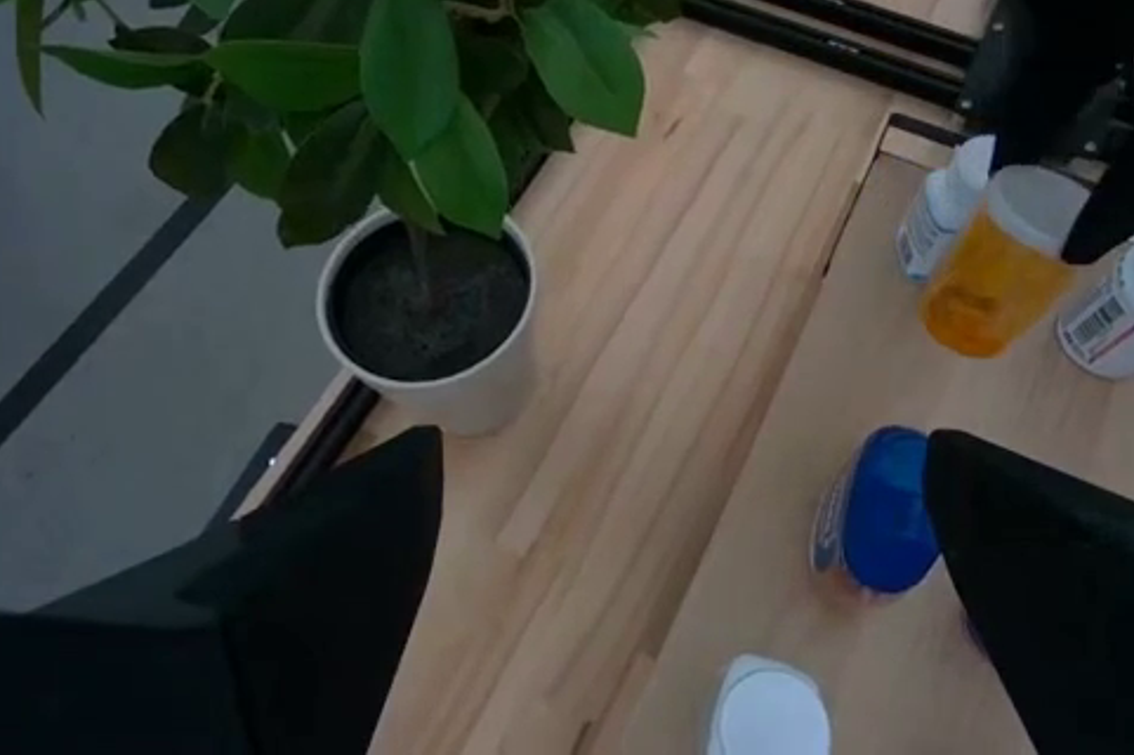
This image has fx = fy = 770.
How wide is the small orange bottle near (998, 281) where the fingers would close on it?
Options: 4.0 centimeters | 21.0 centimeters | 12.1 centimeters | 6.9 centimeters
4.0 centimeters
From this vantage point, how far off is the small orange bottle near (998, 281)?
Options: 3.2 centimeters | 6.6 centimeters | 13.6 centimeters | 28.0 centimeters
28.0 centimeters
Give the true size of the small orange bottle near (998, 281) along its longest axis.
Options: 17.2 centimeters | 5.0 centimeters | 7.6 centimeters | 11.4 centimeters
7.6 centimeters
